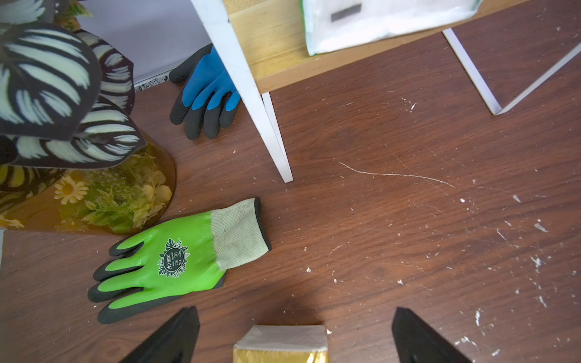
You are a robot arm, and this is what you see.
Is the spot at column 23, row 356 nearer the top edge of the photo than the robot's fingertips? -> no
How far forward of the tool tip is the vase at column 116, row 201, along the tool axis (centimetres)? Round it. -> 14 cm
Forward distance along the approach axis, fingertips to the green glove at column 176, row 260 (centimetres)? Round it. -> 13 cm
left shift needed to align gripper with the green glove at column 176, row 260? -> yes
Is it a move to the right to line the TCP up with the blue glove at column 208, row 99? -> no
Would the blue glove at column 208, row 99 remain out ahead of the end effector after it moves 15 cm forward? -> yes
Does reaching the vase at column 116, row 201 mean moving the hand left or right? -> left
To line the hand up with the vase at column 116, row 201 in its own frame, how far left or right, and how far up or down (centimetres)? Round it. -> left 19 cm, then down 2 cm
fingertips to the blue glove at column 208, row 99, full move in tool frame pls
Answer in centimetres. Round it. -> left 12 cm, then up 7 cm, then forward 27 cm
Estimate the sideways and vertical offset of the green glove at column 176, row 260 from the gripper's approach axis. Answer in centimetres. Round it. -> left 14 cm, then down 10 cm
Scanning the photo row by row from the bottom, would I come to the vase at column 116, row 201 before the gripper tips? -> no
